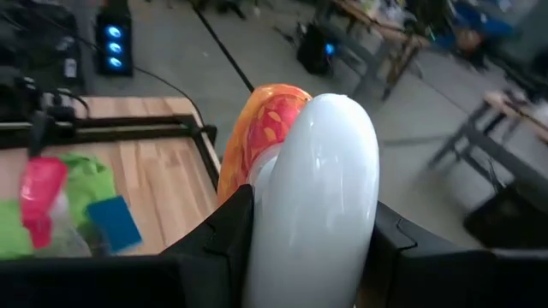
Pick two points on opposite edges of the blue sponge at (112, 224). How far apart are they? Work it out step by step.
Physical size ≈ 6.5 cm
Edges: (98, 232), (132, 215)
Size in the image = sqrt((132 - 98)^2 + (232 - 215)^2) = 38 px
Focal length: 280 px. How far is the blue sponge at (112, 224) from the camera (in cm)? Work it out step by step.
Depth = focal length * physical size / size in the image = 280 * 6.5 / 38 = 47.9 cm
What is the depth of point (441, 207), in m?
2.404
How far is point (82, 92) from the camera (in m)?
1.628
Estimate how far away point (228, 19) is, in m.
4.222
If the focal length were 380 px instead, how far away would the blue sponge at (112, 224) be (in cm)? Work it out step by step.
Depth = focal length * physical size / size in the image = 380 * 6.5 / 38 = 65.0 cm
